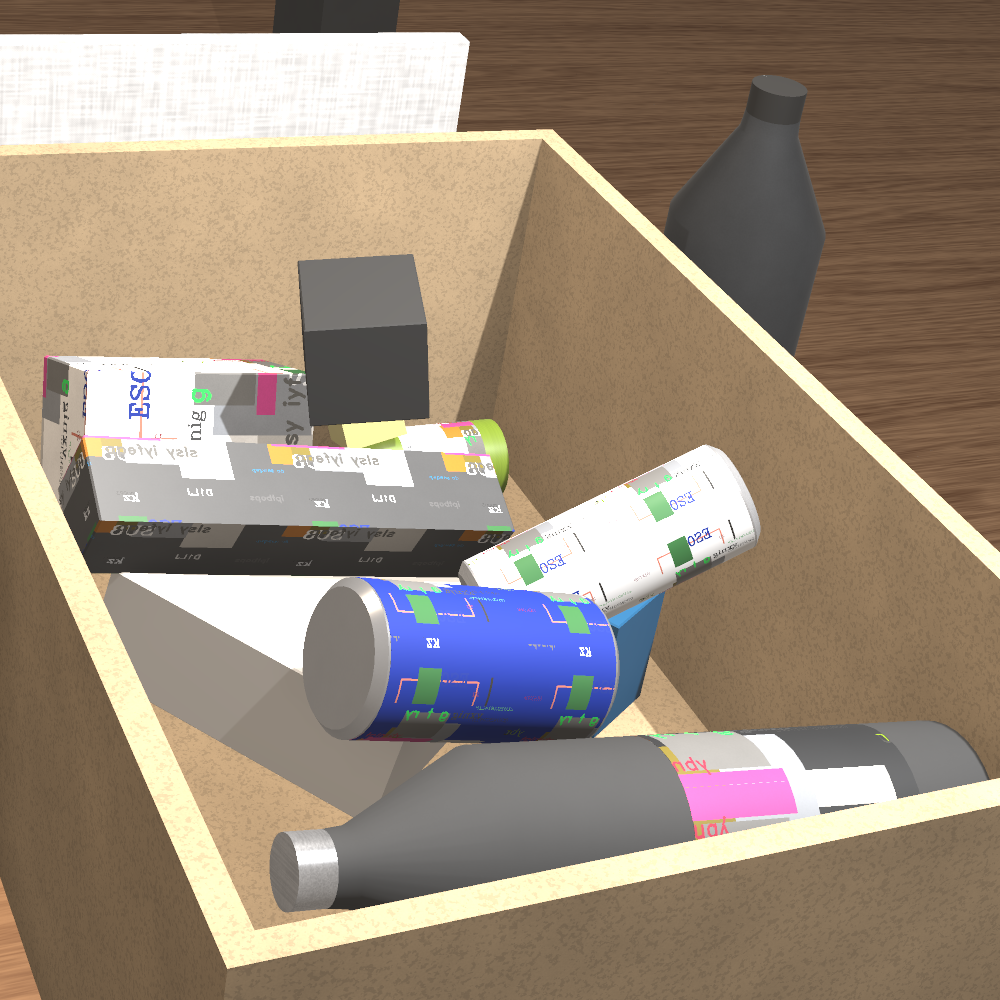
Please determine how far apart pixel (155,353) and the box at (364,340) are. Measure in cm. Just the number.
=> 23.0
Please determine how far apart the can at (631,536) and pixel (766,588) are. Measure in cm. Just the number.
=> 14.9
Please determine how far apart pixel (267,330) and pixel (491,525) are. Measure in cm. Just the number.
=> 30.2
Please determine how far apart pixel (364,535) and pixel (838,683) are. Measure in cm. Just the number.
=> 24.6
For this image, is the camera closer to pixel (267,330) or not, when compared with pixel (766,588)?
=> No
